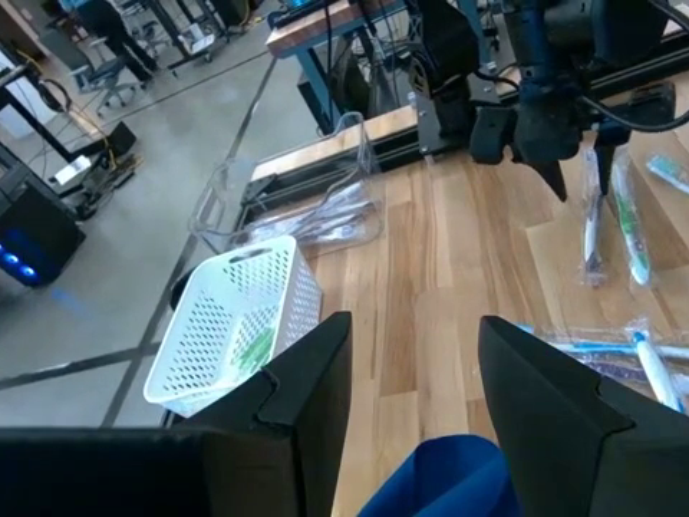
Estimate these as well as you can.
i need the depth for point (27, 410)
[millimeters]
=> About 2302 millimeters
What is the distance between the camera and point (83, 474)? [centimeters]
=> About 3.6 centimeters
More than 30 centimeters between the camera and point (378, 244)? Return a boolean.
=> True
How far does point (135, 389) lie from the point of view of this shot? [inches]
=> About 80.6 inches
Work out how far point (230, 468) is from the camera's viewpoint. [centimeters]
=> About 4.0 centimeters
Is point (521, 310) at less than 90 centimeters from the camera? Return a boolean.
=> True
